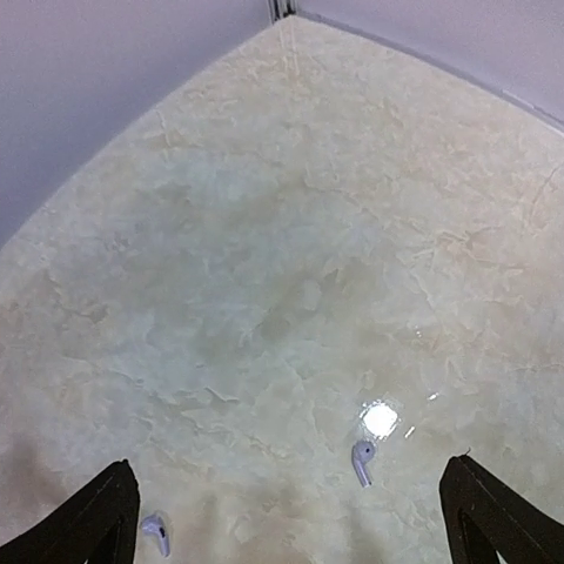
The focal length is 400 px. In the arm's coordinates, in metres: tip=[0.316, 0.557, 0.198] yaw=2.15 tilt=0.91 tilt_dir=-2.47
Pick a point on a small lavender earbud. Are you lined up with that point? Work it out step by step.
Small lavender earbud: at (154, 525)
Where the gripper would land if lowered straight down: (321, 477)
Offset right in the picture ≈ -0.124 m
Offset up in the picture ≈ -0.041 m
Picture right, in the arm's axes = (cos(yaw), sin(yaw)) = (cos(2.15), sin(2.15)) = (-0.547, 0.837)
Picture up, in the arm's axes = (-sin(yaw), cos(yaw)) = (-0.837, -0.547)
Move = offset right · picture right + offset up · picture up = -0.124 · (-0.547, 0.837) + (-0.041) · (-0.837, -0.547) = (0.102, -0.081) m
Goal = tip + move = (0.316, 0.557) + (0.102, -0.081) = (0.418, 0.476) m
Length of the move = √(0.102² + (-0.081)²) = 0.130 m
Lined up (within 0.02 m)? 0.130 ≥ 0.02, so no
